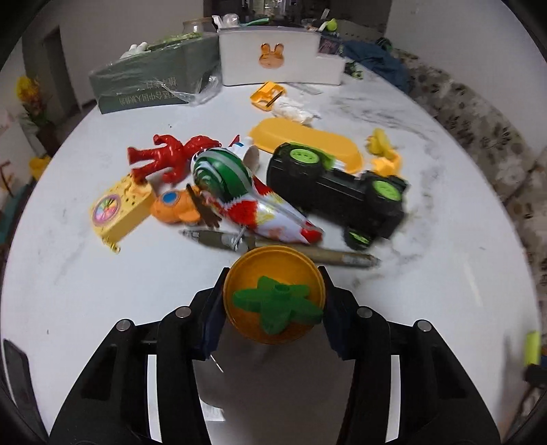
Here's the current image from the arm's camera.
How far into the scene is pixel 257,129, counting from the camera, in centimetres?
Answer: around 20.0 cm
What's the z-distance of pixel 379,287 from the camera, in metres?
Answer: around 0.128 m
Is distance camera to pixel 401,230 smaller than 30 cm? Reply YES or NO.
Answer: YES
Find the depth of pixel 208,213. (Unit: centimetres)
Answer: around 13.7 cm
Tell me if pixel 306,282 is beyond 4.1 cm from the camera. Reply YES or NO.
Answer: YES
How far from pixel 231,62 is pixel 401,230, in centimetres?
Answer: around 33.8 cm
